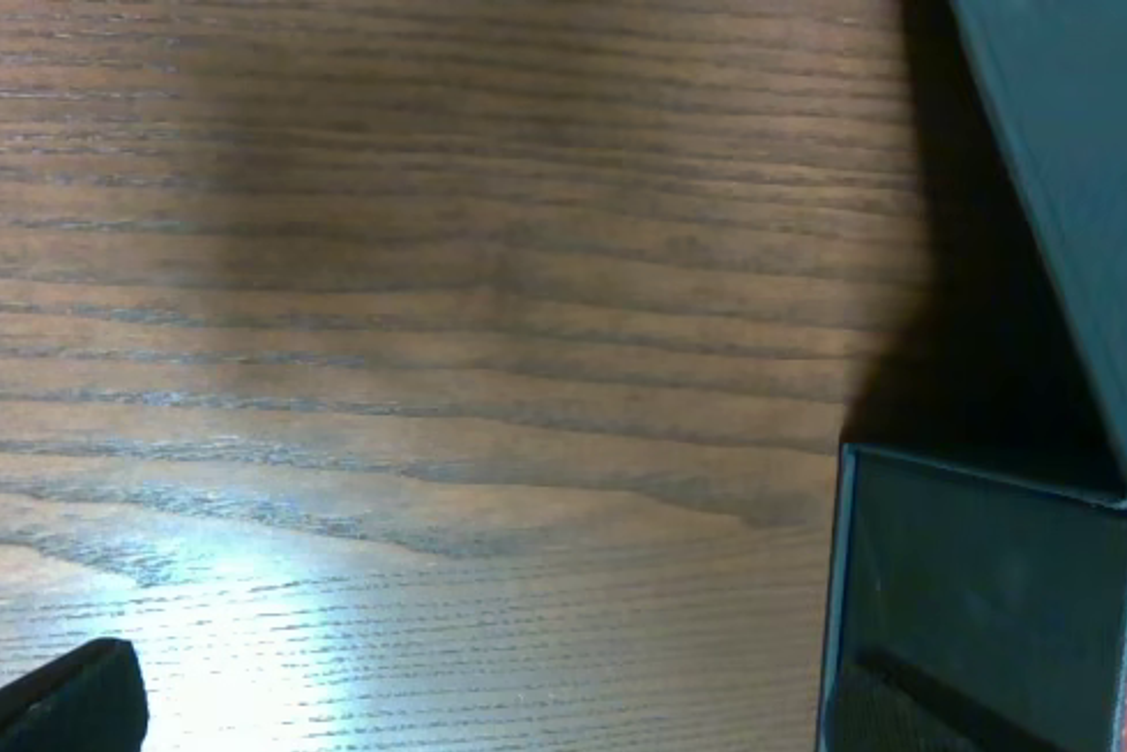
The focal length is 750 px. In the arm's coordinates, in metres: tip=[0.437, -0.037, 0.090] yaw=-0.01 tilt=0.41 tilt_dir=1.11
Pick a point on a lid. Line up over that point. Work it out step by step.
Lid: at (1091, 68)
Going straight down, the gripper lands at: (403, 513)
Error right in the image ≈ 0.151 m
Error up in the image ≈ 0.108 m
Image right, in the arm's axes = (cos(yaw), sin(yaw)) = (cos(-0.01), sin(-0.01)) = (1.000, -0.010)
Image up, in the arm's axes = (-sin(yaw), cos(yaw)) = (0.010, 1.000)
Move = error right × image right + error up × image up = 0.151 × (1.000, -0.010) + 0.108 × (0.010, 1.000) = (0.152, 0.106) m
Goal = tip + move = (0.437, -0.037) + (0.152, 0.106) = (0.589, 0.069) m
Length of the move = √(0.152² + 0.106²) = 0.185 m
Lined up before the move (within 0.02 m)? 0.185 ≥ 0.02, so no
